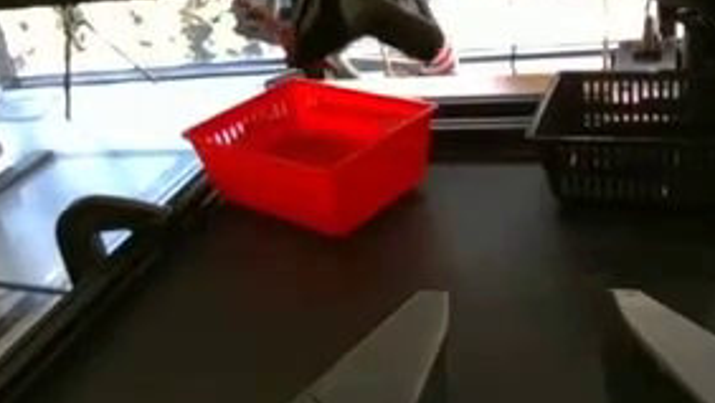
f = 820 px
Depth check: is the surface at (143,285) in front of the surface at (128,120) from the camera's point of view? yes
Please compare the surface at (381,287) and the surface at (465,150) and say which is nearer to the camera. surface at (381,287)
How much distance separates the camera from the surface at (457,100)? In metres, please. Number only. 0.68
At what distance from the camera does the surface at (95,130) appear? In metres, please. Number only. 3.42
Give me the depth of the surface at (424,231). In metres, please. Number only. 0.53
